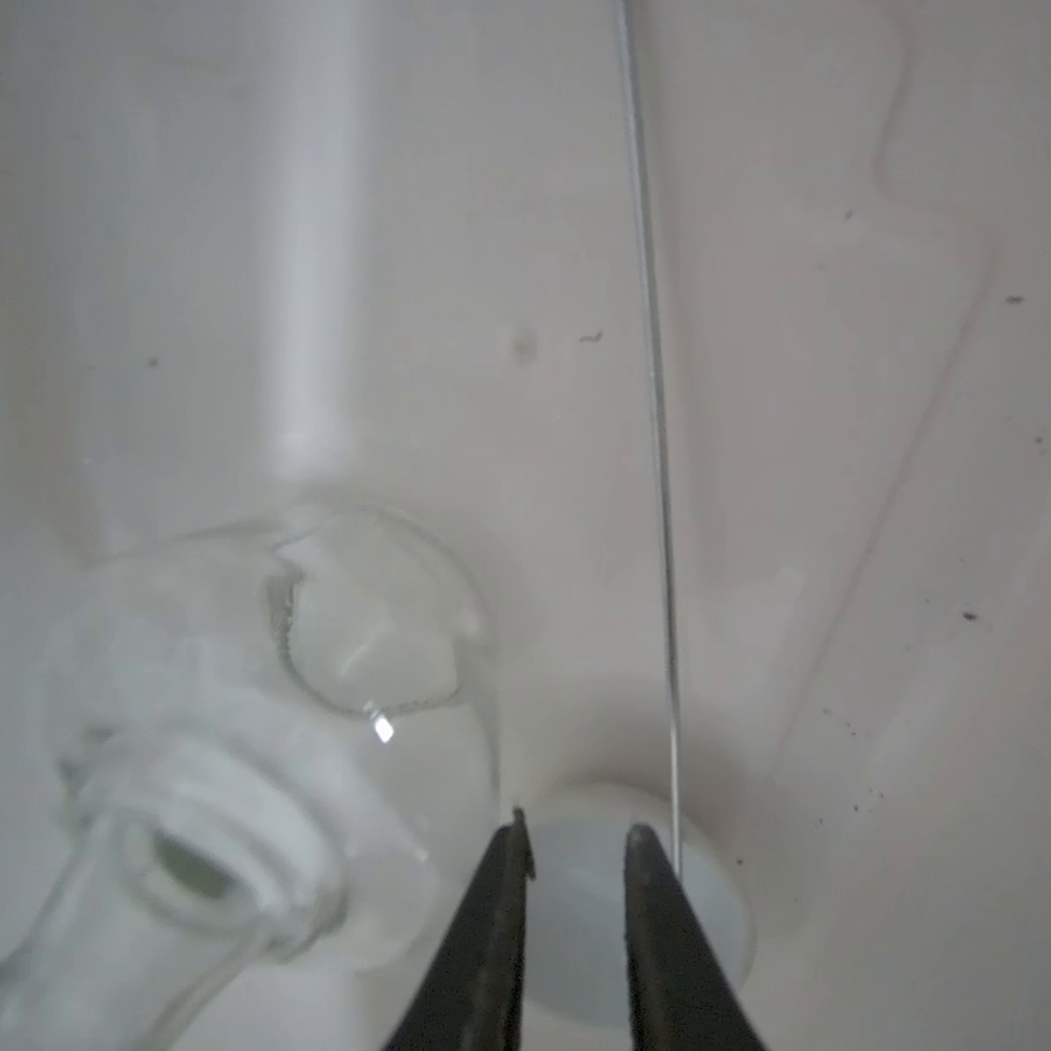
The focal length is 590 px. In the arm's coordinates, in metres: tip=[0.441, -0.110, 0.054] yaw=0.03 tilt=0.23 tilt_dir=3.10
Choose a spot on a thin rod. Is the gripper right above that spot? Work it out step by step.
Thin rod: pixel (628, 49)
Spot straight below the gripper: (612, 684)
Offset right in the picture ~ 0.000 m
Offset up in the picture ~ 0.106 m
Picture right, in the arm's axes = (cos(yaw), sin(yaw)) = (cos(0.03), sin(0.03)) = (1.000, 0.030)
Picture up, in the arm's axes = (-sin(yaw), cos(yaw)) = (-0.030, 1.000)
Move = offset right * picture right + offset up * picture up = 0.000 * (1.000, 0.030) + 0.106 * (-0.030, 1.000) = (-0.003, 0.106) m
Goal = tip + move = (0.441, -0.110) + (-0.003, 0.106) = (0.438, -0.004) m
Length of the move = sqrt((-0.003)**2 + 0.106**2) = 0.106 m
Lined up (within 0.02 m)? 0.106 >= 0.02, so no
